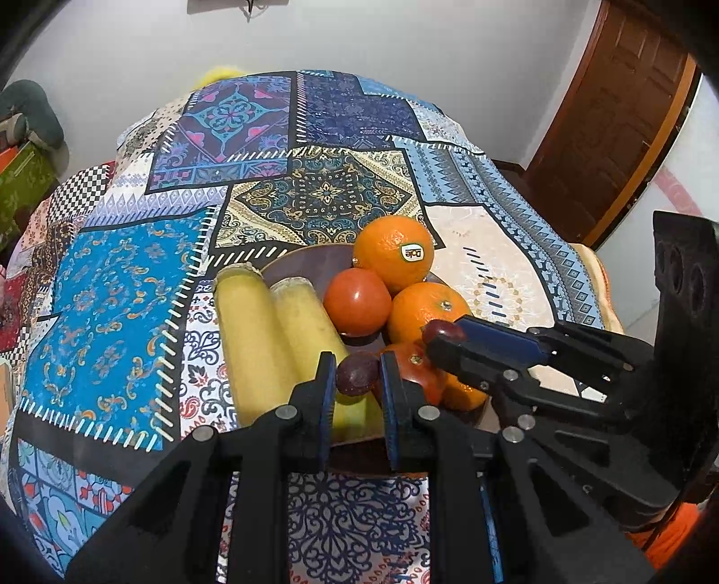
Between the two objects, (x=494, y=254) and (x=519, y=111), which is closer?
(x=494, y=254)

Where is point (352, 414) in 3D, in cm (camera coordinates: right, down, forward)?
(-0.4, 6.2, 12.7)

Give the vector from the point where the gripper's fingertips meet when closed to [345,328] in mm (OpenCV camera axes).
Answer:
(-10, -10, 50)

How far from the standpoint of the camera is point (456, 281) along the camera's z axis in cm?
25.7

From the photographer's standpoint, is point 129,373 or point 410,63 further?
point 410,63

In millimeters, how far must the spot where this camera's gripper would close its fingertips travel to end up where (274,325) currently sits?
51

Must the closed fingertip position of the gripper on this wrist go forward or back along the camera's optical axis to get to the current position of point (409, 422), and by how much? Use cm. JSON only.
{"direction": "back", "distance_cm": 5.3}

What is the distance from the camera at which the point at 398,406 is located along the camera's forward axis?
0.084 meters

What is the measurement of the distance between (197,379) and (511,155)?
2349mm

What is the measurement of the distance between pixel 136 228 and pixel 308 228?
22.2cm

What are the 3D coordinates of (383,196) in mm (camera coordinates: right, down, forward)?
(27, -113, 321)

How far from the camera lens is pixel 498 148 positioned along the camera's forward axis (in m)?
1.670

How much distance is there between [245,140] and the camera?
12.62 inches

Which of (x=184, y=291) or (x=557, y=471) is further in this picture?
(x=184, y=291)

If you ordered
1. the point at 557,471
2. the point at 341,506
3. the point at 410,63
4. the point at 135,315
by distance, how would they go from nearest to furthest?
the point at 557,471 → the point at 341,506 → the point at 135,315 → the point at 410,63

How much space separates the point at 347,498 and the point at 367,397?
0.069m

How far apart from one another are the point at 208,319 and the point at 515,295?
27.6 centimetres

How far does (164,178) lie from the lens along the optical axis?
27.6cm

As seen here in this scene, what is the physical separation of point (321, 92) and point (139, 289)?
0.433 meters

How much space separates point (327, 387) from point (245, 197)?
26.7cm

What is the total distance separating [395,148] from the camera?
14.35 inches

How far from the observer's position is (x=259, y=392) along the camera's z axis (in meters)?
0.112

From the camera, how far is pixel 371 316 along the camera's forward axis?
0.180m

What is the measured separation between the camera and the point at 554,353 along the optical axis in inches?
4.89

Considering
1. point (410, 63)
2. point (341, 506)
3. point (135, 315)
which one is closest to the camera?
point (341, 506)

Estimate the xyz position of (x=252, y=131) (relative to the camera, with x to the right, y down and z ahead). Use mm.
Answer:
(-155, -226, 326)

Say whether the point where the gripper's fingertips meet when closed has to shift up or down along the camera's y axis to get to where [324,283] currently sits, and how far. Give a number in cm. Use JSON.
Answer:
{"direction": "up", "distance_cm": 4.0}
